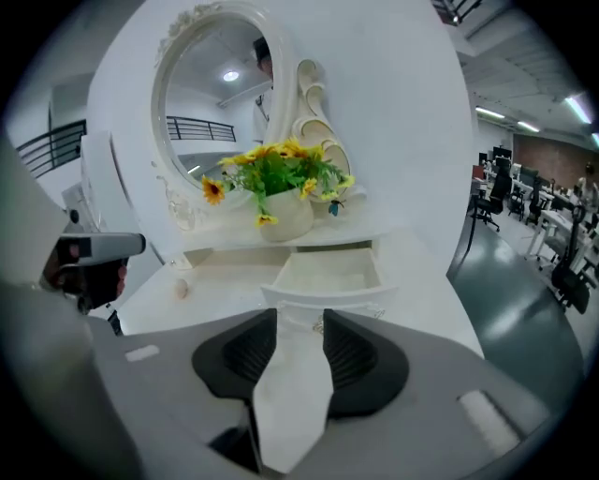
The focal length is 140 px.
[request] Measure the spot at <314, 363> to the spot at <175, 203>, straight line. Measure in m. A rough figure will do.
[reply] around 0.62 meters
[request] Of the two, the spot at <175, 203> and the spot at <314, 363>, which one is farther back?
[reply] the spot at <175, 203>
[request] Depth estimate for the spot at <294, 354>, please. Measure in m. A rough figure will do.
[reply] around 0.16 meters
